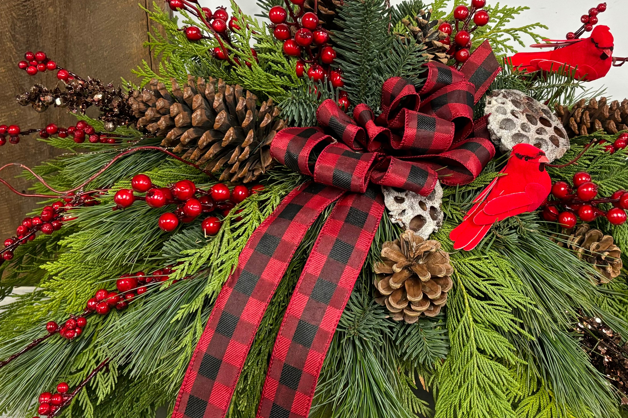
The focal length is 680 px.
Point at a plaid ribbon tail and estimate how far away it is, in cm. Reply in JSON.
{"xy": [307, 346], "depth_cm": 47.4}
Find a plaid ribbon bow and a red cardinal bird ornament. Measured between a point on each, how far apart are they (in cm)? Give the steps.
Plaid ribbon bow: at (323, 278), depth ≈ 48.6 cm
Red cardinal bird ornament: at (505, 196), depth ≈ 51.2 cm
Difference in the image plane ≈ 14.7 cm
Depth difference = 51.2 - 48.6 = 2.6 cm
Total distance = √(difference in the image plane² + depth difference²) = √(14.7² + 2.6²) = 14.9 cm
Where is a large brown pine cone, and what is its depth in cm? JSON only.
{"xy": [210, 124], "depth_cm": 50.7}
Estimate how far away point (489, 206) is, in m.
0.511
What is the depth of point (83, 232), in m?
0.551
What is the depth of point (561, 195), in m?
0.557
